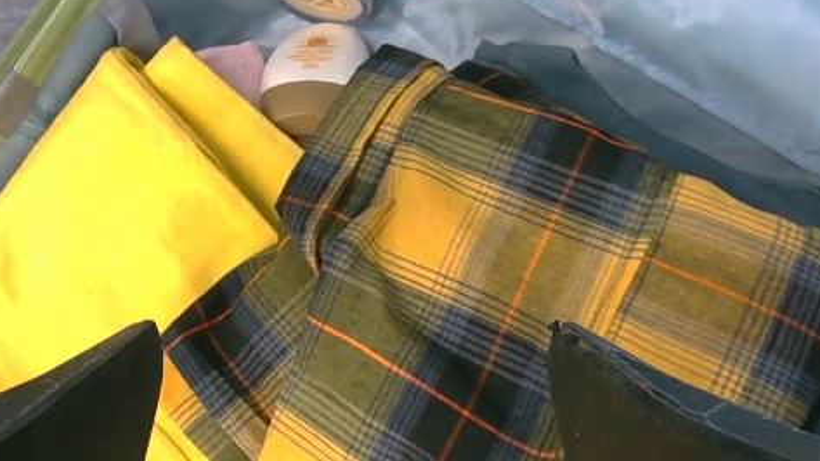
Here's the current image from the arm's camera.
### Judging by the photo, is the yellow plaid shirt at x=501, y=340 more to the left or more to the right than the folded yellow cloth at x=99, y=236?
right

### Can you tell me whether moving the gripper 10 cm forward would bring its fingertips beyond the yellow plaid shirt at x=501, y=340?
yes

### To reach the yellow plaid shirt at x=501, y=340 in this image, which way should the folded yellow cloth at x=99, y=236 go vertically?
down

